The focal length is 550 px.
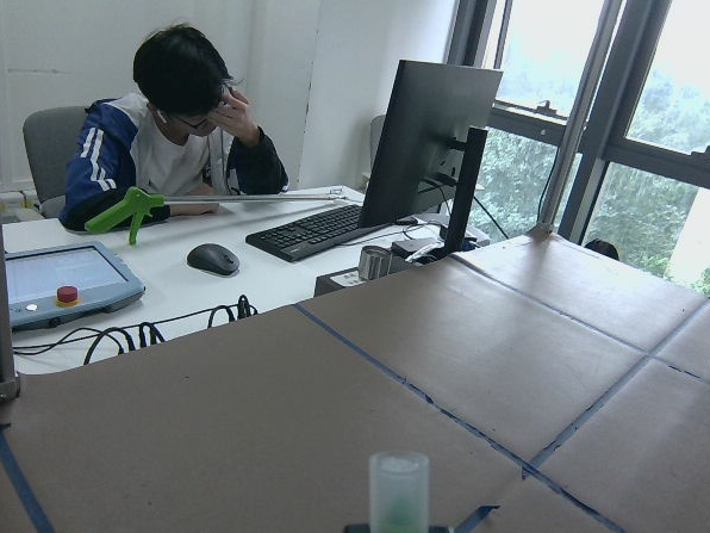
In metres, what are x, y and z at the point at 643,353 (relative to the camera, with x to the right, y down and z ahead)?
(0.453, 0.137, 0.864)

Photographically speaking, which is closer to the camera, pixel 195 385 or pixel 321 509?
pixel 321 509

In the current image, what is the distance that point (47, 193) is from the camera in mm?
1565

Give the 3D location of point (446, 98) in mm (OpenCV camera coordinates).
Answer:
(185, -341, 1119)

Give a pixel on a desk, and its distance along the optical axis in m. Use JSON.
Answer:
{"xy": [157, 230], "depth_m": 1.234}

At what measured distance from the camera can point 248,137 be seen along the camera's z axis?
1.356 metres

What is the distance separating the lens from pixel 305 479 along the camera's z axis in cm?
52.0

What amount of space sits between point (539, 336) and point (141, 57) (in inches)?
39.27

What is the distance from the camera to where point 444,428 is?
0.619 m

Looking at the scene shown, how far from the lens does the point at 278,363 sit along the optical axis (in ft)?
2.238

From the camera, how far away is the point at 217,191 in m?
1.505

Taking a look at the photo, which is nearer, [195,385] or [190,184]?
[195,385]

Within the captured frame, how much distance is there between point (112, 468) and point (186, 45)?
0.969 metres

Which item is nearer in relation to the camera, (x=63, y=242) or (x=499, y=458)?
(x=499, y=458)

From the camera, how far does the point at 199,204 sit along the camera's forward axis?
135.9cm

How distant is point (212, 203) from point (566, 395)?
973 millimetres

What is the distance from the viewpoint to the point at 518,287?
3.361 ft

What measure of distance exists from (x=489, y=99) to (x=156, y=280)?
839 millimetres
